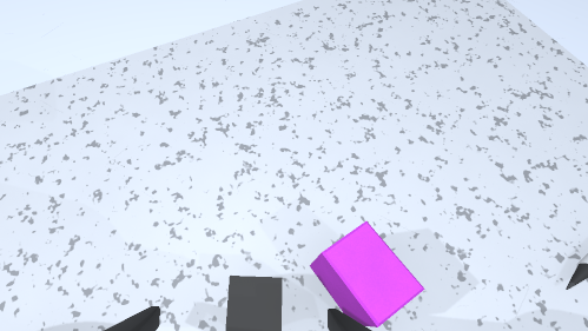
Projected onto the approach axis, the distance from the fingertips to the spot at pixel x=19, y=280 comes to 2.3 cm.
The gap from the gripper tips to the block located at x=365, y=277 is around 6.8 cm.
The gripper is lined up with the block located at x=253, y=305 once it moves 0.6 cm to the right and 1.1 cm up.
The distance from the fingertips to the spot at pixel x=343, y=52 is 22.6 cm.
